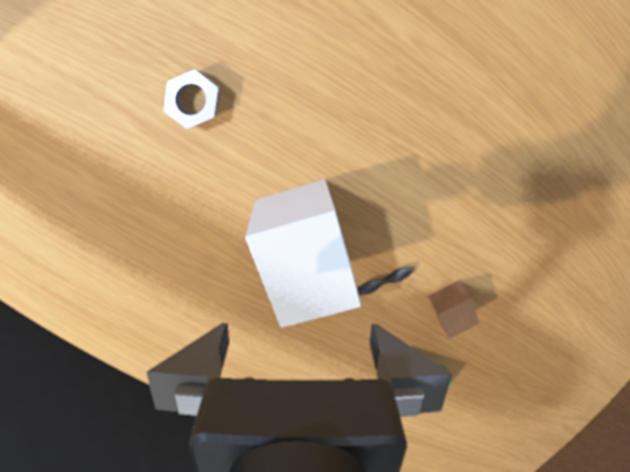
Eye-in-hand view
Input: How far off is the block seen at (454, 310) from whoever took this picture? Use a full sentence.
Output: From where the picture was taken, the block seen at (454, 310) is about 28.8 centimetres away.
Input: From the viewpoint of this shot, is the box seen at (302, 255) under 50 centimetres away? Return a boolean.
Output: true
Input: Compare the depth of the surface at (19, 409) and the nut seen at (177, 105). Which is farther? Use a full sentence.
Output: Of the surface at (19, 409) and the nut seen at (177, 105), the one farther from the camera is the surface at (19, 409).
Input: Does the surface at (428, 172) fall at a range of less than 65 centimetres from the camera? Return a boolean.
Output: true
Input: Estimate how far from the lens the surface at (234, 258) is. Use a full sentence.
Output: The range from the camera to the surface at (234, 258) is 29.2 centimetres.
